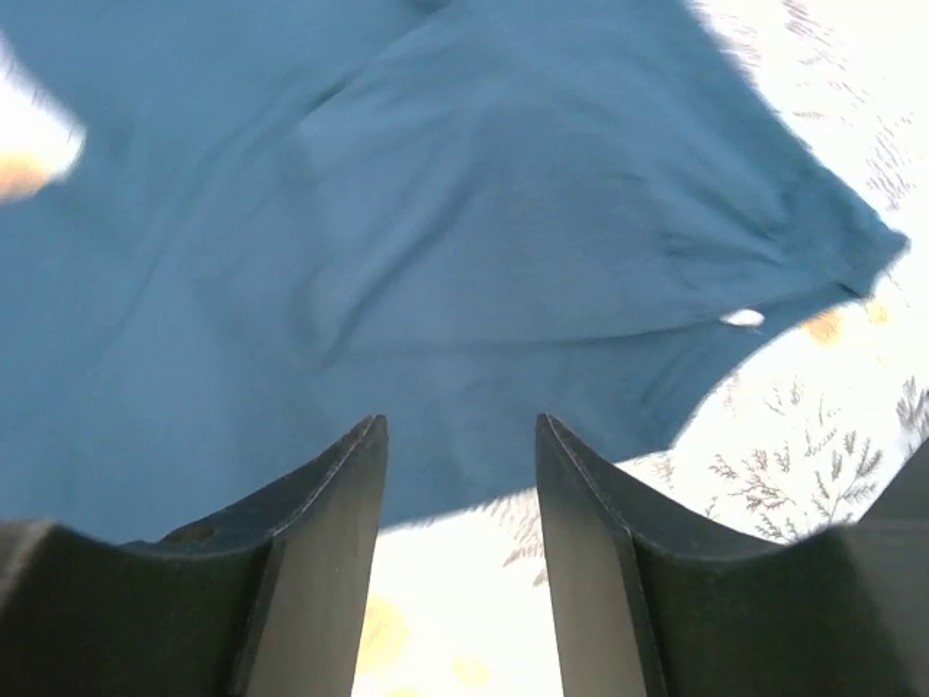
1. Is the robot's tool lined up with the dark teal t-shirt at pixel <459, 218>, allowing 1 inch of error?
Nope.
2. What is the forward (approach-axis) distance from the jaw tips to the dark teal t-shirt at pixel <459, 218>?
16.7 centimeters in the pointing direction.
